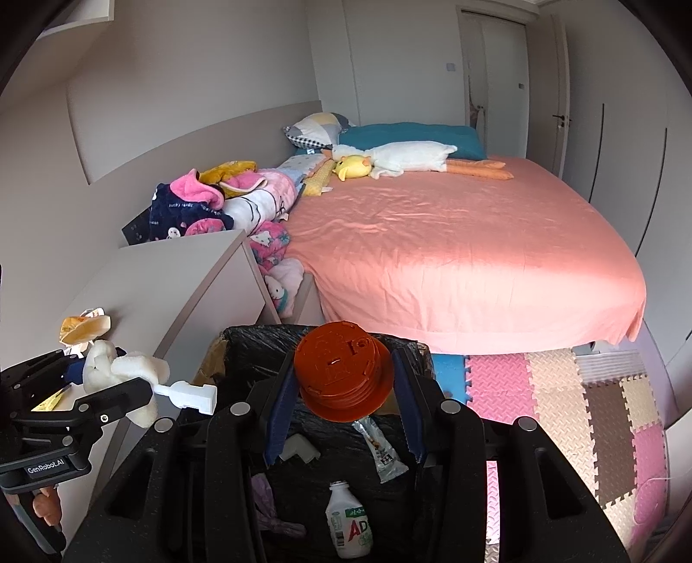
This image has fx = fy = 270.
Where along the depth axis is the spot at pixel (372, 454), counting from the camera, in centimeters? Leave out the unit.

39.0

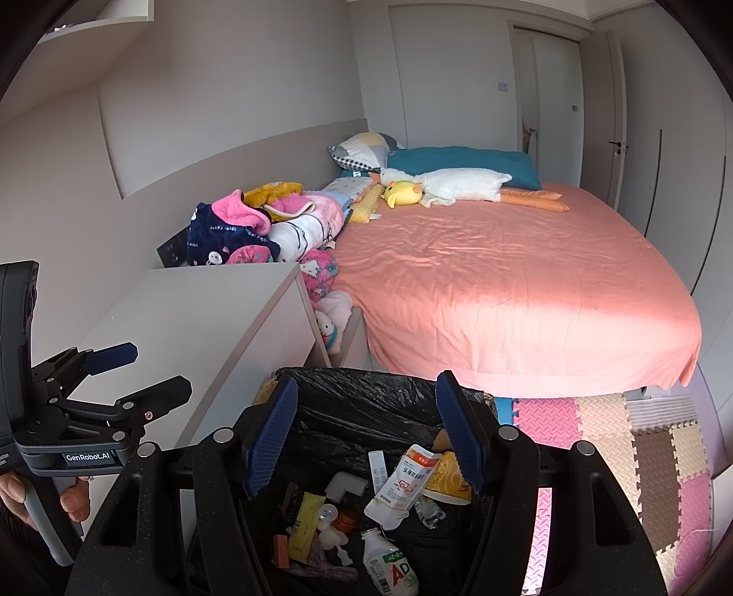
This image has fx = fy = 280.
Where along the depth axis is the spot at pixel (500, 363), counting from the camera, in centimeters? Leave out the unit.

84.4

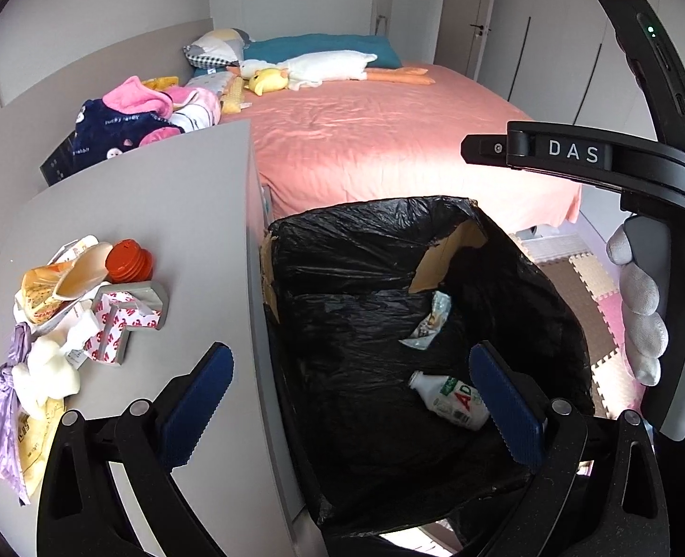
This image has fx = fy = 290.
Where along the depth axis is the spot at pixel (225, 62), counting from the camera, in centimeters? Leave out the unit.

127.6

